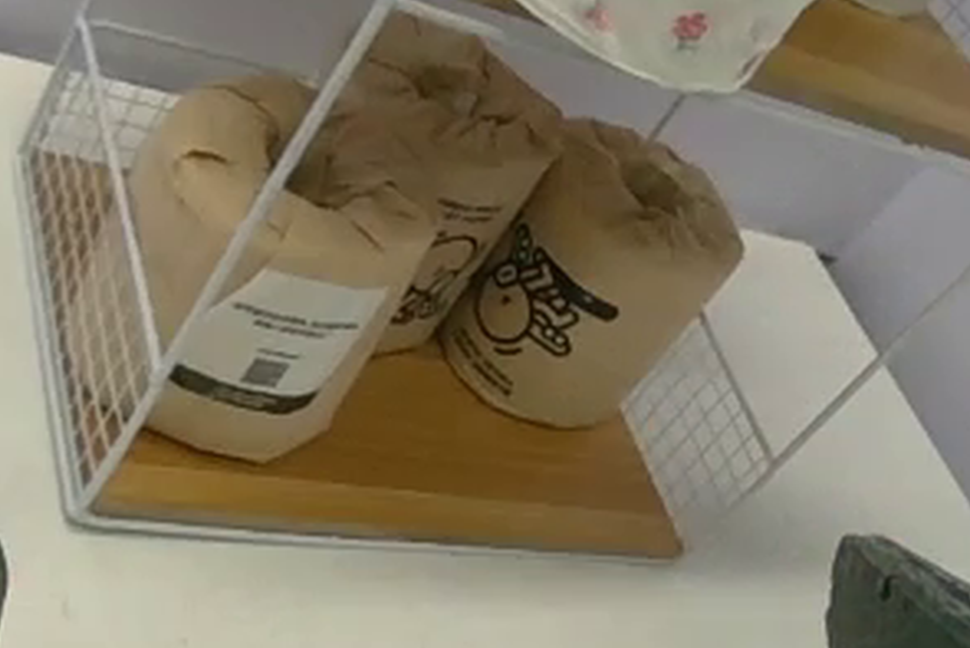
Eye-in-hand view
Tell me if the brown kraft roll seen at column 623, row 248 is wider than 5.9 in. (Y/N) N
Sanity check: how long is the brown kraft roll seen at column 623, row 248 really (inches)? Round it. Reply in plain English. It measures roughly 5 in.
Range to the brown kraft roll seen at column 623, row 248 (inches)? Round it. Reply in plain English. The brown kraft roll seen at column 623, row 248 sits about 24 in away.
